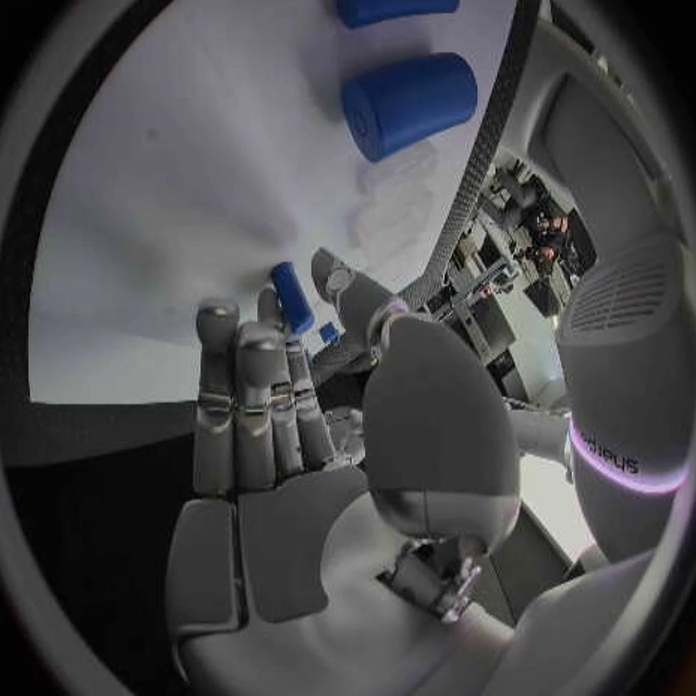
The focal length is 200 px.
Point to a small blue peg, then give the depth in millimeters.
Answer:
(292, 297), 118 millimeters

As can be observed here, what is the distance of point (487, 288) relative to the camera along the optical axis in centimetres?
118.1

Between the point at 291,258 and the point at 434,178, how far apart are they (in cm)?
14.0

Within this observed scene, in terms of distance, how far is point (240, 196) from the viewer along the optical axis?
7.6 centimetres

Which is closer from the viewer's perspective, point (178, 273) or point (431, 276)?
point (178, 273)

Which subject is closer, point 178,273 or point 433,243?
point 178,273

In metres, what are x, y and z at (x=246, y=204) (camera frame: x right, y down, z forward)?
(-0.050, -0.057, 0.081)

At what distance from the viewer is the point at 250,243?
10.2cm

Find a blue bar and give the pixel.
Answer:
[394, 6]

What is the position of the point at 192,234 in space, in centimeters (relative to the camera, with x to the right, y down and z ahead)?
(-7.3, -4.3, 7.1)

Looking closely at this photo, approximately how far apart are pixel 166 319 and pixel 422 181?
21.0cm

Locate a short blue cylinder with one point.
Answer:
(410, 102)

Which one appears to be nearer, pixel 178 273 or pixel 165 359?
pixel 178 273

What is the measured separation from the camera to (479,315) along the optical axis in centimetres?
112.5

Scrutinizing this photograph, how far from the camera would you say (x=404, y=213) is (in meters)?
0.169

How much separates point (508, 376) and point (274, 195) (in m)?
3.595

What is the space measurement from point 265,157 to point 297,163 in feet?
0.056

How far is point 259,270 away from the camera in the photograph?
0.405 ft

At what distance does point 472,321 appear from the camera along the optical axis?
1061 mm

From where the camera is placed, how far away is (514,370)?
2.534 metres
